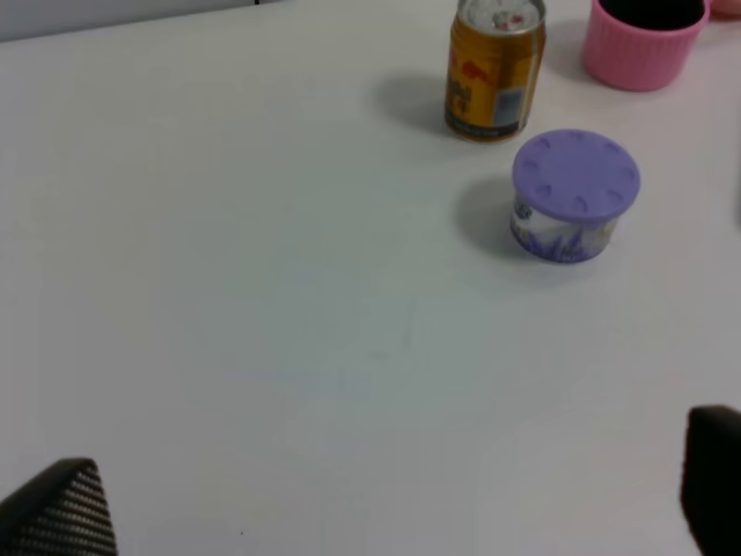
> Estimate the purple-lidded tub's real width, not how big it looks in the image. Reply in plain English.
The purple-lidded tub is roughly 7.3 cm across.
> camera to the gold drink can distance pls
Reply in plain English.
The depth at the gold drink can is 47.8 cm.
> Depth of the purple-lidded tub from the viewer? Reply in plain English.
The range from the camera to the purple-lidded tub is 43.4 cm.
